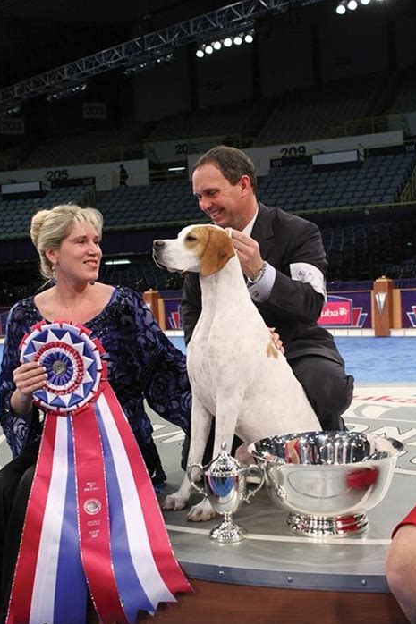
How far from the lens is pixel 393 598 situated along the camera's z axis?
1.83 m

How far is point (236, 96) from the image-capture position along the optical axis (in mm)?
24773

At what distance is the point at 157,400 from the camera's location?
8.60ft

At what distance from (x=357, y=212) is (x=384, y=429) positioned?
13.0m

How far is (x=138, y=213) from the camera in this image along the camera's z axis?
65.3 ft

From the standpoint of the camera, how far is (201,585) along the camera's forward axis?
6.54 ft

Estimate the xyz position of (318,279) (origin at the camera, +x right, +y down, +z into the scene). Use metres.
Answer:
(0.41, -0.12, 2.60)

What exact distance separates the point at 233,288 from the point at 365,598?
942 mm

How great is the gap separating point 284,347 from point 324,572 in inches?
39.0

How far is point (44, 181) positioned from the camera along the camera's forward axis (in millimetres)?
23857

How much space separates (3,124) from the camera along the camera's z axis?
2552cm

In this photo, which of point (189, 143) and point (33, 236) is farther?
point (189, 143)

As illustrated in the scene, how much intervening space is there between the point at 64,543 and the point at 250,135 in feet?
72.2

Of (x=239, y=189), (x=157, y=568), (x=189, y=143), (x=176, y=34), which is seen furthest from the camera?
(x=189, y=143)

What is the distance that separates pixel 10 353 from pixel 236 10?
17.1m

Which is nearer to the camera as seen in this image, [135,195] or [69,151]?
[135,195]

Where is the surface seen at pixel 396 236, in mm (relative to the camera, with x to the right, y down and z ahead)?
(4367, -1749, 16169)

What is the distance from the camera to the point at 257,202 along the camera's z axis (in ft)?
8.66

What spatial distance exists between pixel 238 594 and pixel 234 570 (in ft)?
0.27

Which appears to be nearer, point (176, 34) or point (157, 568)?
point (157, 568)

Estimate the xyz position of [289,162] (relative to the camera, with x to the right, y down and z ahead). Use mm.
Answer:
(2373, -4368, 20363)

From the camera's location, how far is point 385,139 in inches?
768

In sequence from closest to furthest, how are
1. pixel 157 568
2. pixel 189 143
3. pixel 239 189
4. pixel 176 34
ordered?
pixel 157 568 → pixel 239 189 → pixel 176 34 → pixel 189 143
